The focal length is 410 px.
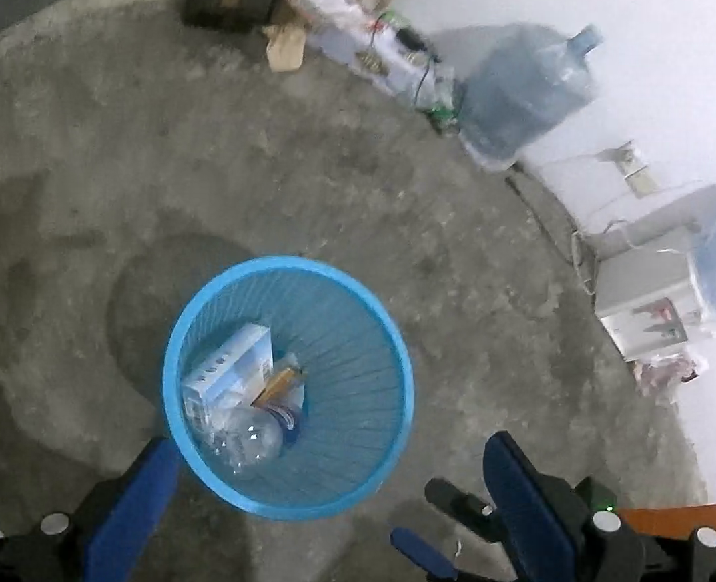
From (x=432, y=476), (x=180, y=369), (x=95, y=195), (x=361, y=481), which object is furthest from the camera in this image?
(x=432, y=476)

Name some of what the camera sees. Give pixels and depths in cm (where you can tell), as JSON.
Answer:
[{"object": "clear plastic bottle", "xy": [250, 439]}, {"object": "white dispenser", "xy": [644, 299], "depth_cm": 100.3}, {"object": "round blue mesh basket", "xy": [400, 366]}, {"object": "white box", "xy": [233, 366], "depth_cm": 41.0}, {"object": "orange packet", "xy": [280, 382], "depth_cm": 49.5}]

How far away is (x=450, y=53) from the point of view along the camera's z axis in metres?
1.074

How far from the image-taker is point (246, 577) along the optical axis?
45.7 centimetres

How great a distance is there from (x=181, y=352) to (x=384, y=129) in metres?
0.740

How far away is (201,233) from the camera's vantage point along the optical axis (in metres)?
0.599

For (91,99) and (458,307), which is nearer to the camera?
(91,99)

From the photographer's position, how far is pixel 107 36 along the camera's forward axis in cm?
62.1

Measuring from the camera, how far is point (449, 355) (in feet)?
2.509

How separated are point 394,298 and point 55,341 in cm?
56.0

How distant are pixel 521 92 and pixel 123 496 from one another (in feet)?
3.515

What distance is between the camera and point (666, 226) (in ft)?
3.429

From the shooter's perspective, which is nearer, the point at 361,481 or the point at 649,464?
the point at 361,481

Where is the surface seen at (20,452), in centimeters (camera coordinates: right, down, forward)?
(-43.4, 19.7, 36.4)

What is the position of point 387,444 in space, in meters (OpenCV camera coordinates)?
(0.032, 0.160, 0.409)

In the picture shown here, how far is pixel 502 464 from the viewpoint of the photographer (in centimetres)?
10.1

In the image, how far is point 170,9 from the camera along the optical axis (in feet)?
2.379

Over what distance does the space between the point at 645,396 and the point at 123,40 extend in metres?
1.887
